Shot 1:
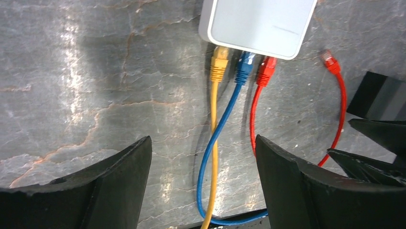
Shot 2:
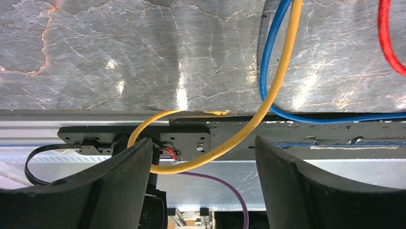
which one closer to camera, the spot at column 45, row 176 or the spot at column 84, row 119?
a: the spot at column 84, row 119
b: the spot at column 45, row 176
a: the spot at column 84, row 119

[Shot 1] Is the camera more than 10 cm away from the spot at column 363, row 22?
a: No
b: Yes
b: Yes

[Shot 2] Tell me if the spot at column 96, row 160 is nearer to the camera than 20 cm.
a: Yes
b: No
b: No

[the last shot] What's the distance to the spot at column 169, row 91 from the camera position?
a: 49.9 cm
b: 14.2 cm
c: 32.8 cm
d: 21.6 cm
d: 21.6 cm

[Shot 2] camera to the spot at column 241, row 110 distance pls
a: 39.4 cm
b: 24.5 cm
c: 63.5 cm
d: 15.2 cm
b: 24.5 cm

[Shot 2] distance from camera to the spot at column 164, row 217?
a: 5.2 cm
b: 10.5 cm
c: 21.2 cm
c: 21.2 cm

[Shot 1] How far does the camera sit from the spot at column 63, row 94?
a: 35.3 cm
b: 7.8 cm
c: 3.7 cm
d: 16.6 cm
d: 16.6 cm

